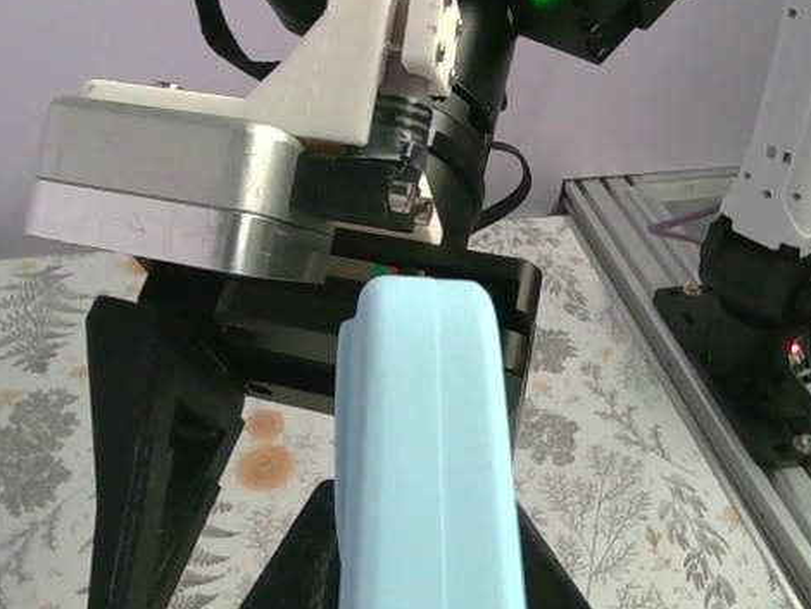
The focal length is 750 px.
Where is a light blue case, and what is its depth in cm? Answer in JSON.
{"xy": [433, 602], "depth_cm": 6.1}
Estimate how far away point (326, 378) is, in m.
0.20
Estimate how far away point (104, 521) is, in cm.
16.1
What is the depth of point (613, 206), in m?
0.82
